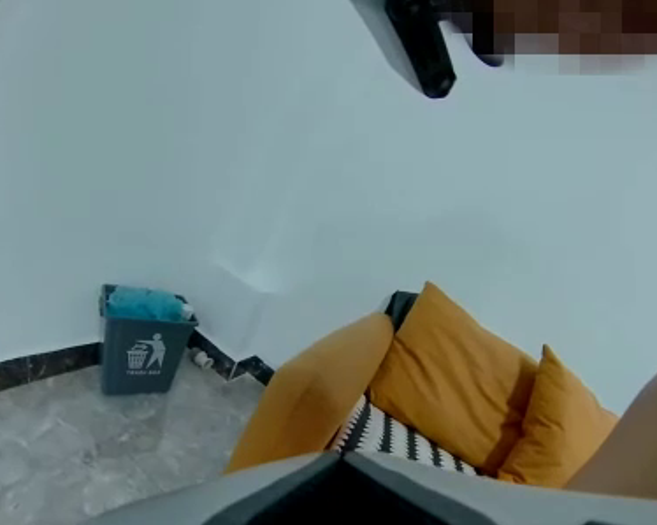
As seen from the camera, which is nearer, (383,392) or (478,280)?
(383,392)

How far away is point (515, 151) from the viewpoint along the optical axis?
794mm

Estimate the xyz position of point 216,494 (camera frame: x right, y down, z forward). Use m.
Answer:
(-0.036, 0.069, 0.058)

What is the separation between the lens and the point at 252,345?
1017 millimetres

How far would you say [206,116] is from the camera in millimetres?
792

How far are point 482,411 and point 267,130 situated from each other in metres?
1.200

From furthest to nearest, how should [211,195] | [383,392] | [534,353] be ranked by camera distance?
1. [211,195]
2. [534,353]
3. [383,392]

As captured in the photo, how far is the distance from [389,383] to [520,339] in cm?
53.6

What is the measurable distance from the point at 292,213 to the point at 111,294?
0.653m

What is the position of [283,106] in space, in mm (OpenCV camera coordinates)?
(-179, -630, 1035)

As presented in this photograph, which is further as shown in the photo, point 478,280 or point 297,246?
point 297,246

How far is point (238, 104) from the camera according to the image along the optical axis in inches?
34.69

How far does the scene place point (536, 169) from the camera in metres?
0.768

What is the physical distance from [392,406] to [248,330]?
67.7 cm

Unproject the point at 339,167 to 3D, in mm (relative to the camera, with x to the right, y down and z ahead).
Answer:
(39, -347, 977)

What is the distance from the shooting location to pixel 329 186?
3.232 ft

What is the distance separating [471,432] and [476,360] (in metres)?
0.183

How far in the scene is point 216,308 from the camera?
106.8cm

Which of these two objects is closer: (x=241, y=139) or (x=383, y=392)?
(x=383, y=392)

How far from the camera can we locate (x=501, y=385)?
0.537 metres

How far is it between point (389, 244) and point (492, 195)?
1.282ft

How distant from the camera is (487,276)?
0.799m

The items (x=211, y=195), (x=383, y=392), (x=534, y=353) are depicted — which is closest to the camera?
(x=383, y=392)
